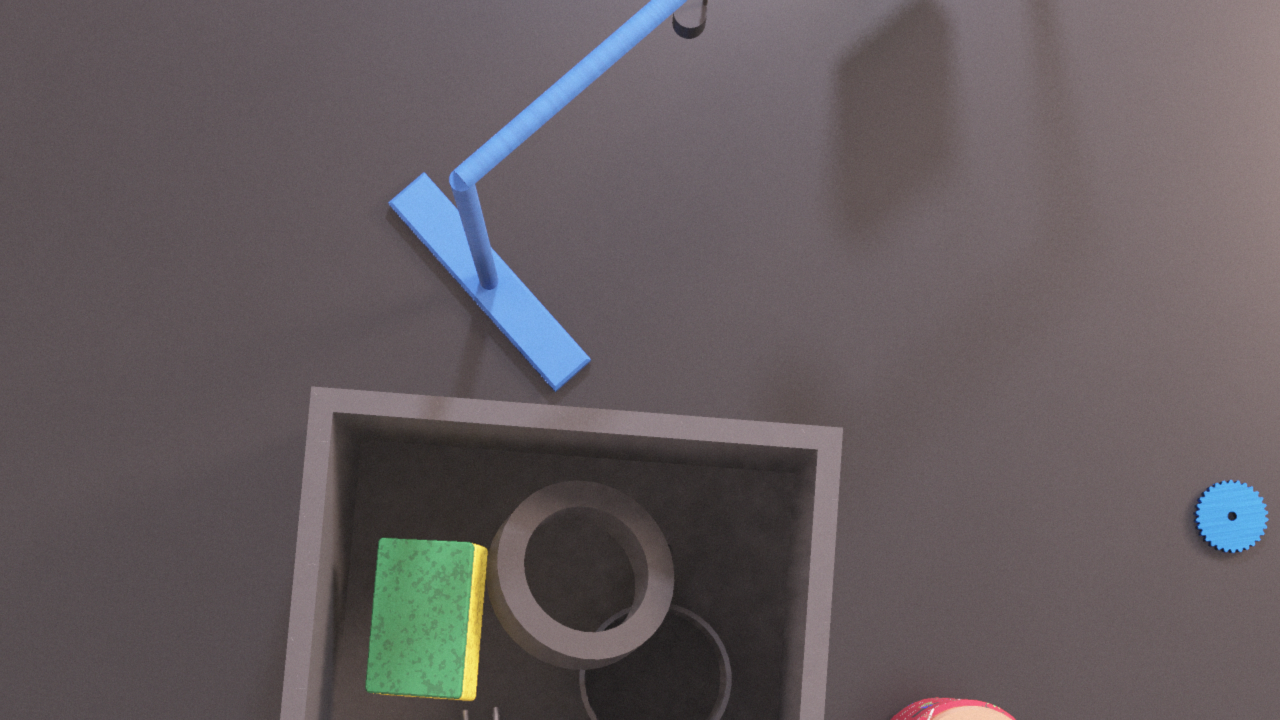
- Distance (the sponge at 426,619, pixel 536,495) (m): 0.10
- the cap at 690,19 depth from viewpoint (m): 1.32
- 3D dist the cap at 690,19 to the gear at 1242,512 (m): 0.50
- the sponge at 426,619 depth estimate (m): 1.41
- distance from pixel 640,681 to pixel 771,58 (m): 0.41
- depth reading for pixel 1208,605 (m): 1.55
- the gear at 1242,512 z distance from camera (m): 1.55
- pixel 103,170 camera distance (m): 1.57
